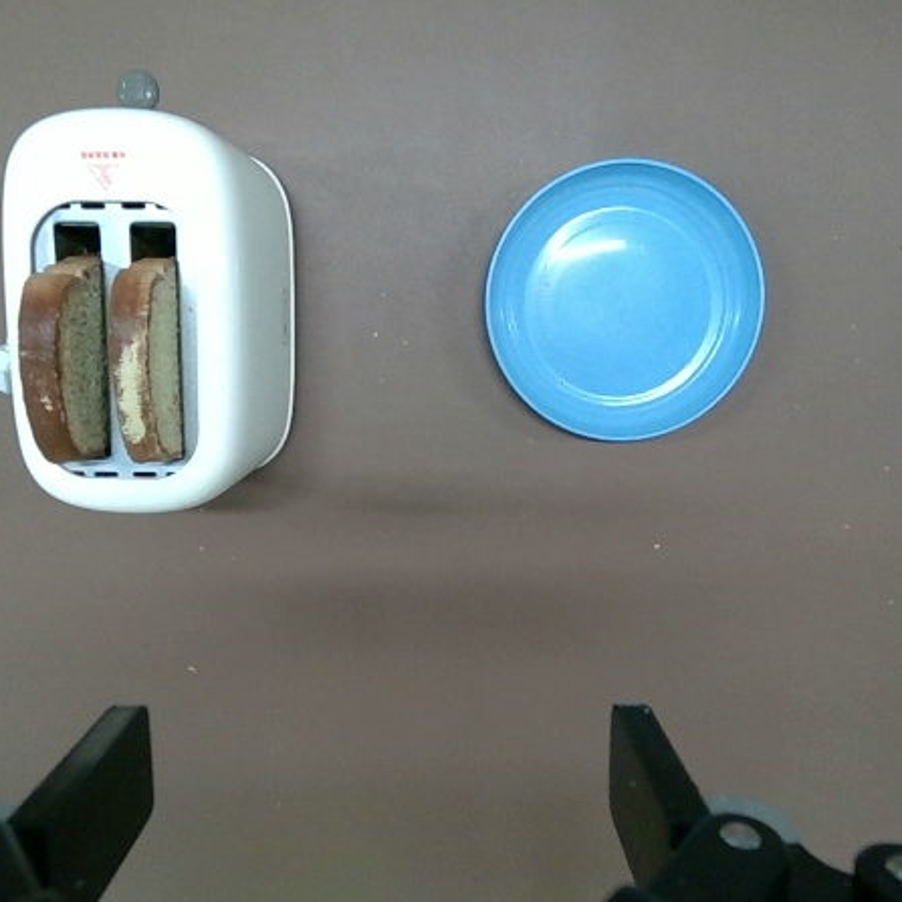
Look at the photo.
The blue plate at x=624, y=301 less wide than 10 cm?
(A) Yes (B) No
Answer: (B) No
